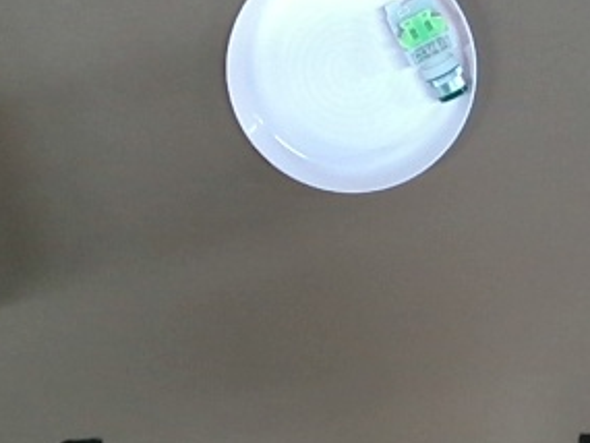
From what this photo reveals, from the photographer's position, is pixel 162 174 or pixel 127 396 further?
pixel 127 396

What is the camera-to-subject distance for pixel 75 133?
2.093ft

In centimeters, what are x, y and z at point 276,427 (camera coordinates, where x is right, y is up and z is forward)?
(-1.4, -17.6, 71.2)

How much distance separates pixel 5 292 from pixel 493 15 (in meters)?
0.450

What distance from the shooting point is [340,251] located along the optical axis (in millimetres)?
650

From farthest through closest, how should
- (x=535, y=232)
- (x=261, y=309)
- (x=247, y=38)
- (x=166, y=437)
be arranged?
1. (x=166, y=437)
2. (x=261, y=309)
3. (x=535, y=232)
4. (x=247, y=38)

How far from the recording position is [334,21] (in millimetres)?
586

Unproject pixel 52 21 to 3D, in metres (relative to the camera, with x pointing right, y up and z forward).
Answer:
(-0.178, 0.149, 0.610)

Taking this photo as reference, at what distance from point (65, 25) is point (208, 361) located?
0.961 feet

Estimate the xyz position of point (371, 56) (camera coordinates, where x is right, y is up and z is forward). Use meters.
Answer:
(0.058, 0.124, 0.592)

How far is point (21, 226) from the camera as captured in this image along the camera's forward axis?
669 mm

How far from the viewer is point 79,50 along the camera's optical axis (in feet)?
2.020

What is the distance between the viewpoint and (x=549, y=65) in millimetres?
582

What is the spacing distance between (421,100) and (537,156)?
0.102 m

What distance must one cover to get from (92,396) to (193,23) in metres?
0.331

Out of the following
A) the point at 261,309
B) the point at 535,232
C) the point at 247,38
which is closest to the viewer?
the point at 247,38

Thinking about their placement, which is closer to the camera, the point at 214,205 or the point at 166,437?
the point at 214,205

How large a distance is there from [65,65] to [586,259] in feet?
1.429

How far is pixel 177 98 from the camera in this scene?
2.037ft

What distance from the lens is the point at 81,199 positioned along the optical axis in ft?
2.155

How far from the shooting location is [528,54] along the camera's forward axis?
22.88 inches

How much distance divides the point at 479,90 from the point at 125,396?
1.291 ft

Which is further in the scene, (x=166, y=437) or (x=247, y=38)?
(x=166, y=437)
